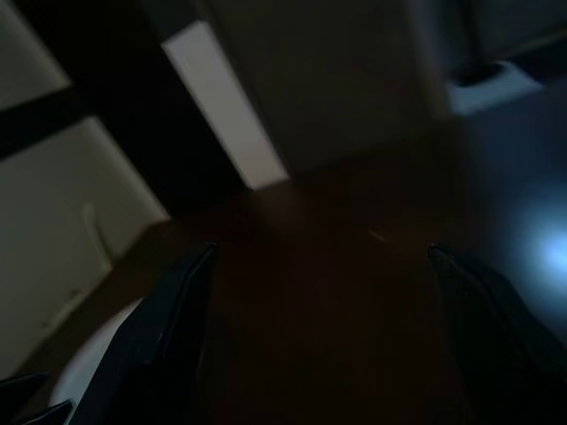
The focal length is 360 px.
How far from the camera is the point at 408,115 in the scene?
0.864 m

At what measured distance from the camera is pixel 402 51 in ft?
2.785

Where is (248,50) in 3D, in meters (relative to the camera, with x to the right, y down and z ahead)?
(-0.081, -0.359, 0.818)

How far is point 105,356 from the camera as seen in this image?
6.7 cm

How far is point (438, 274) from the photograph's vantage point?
0.098m

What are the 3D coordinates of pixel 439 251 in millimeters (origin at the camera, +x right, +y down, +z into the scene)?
(43, 12, 100)

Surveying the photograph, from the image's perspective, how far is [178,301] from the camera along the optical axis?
3.00 inches

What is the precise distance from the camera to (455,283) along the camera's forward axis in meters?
0.087

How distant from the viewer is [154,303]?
7.6 centimetres

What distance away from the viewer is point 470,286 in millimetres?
82

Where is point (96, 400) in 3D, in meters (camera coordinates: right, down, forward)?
(-0.031, 0.032, 0.059)

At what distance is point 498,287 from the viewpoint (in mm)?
79

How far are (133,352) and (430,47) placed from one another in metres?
0.957
